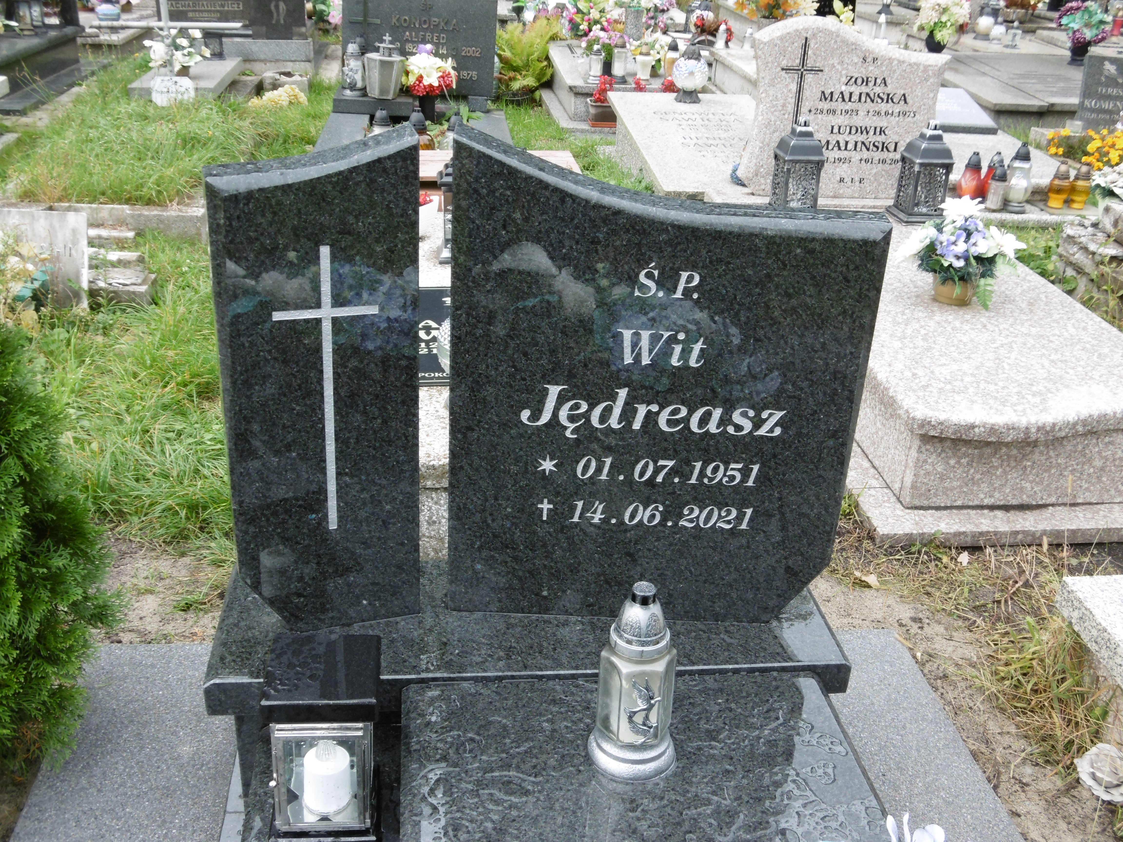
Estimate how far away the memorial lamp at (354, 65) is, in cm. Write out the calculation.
Opposite edges: (352, 41), (354, 97)
Real size ~ 26.6 cm
Size in the image = sqrt((354 - 352)**2 + (97 - 41)**2) = 56 px
Focal length ~ 1230 px
Depth = focal length * real size / size in the image = 1230 * 26.6 / 56 = 584.2 cm
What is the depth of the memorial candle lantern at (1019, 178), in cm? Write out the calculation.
Opposite edges: (1023, 143), (1017, 213)
Real size ~ 28.9 cm
Size in the image = sqrt((1023 - 1017)**2 + (213 - 143)**2) = 70 px
Depth = focal length * real size / size in the image = 1230 * 28.9 / 70 = 507.8 cm
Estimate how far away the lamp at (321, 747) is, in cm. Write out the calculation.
Opposite edges: (322, 631), (320, 833)
Real size ~ 27.7 cm
Size in the image = sqrt((322 - 320)**2 + (833 - 631)**2) = 202 px
Depth = focal length * real size / size in the image = 1230 * 27.7 / 202 = 168.7 cm
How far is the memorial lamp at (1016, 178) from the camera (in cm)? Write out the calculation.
Opposite edges: (1023, 143), (1016, 213)
Real size ~ 28.8 cm
Size in the image = sqrt((1023 - 1016)**2 + (213 - 143)**2) = 70 px
Depth = focal length * real size / size in the image = 1230 * 28.8 / 70 = 506.1 cm
